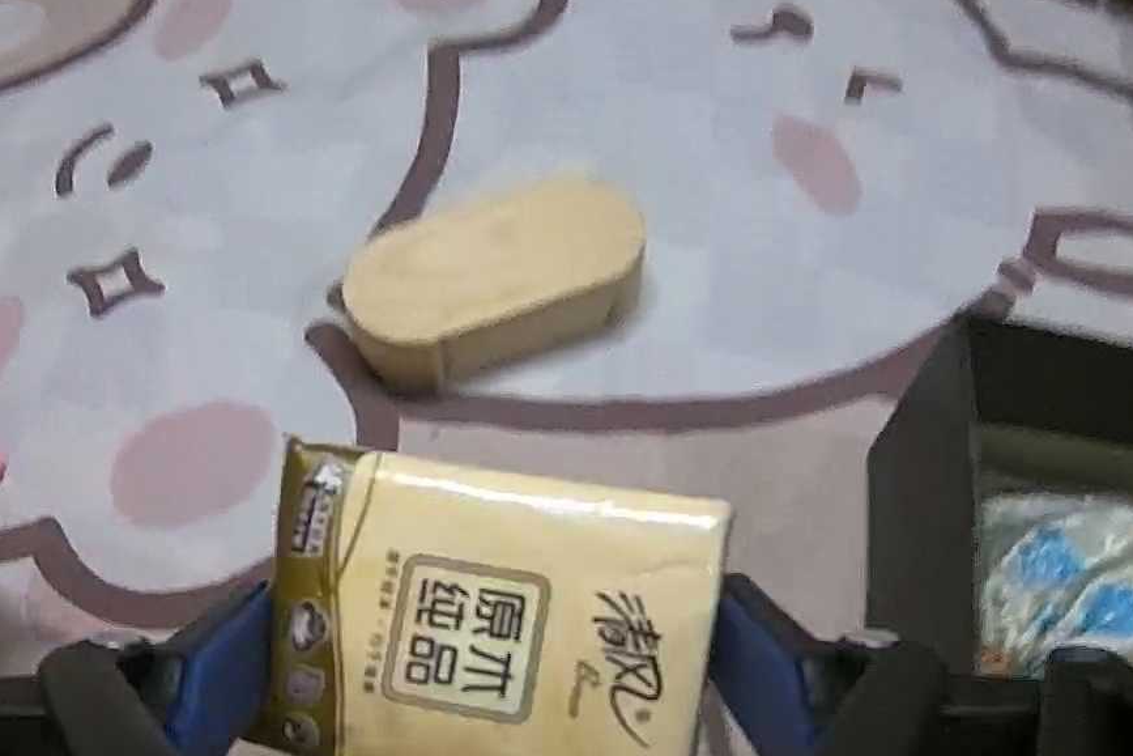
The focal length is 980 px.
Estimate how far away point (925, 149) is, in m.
0.337
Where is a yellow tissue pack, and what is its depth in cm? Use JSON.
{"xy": [501, 633], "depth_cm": 11.9}
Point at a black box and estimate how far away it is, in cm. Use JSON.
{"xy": [925, 496], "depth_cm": 22.1}
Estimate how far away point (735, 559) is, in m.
0.252
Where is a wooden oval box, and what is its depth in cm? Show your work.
Location: (494, 287)
Edges: (348, 335), (646, 225)
Size in the image = √((646 - 348)² + (335 - 225)²) = 318 px
Real size ≈ 9.3 cm
Depth = focal length · real size / size in the image = 980 · 9.3 / 318 = 28.7 cm
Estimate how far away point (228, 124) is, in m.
0.344
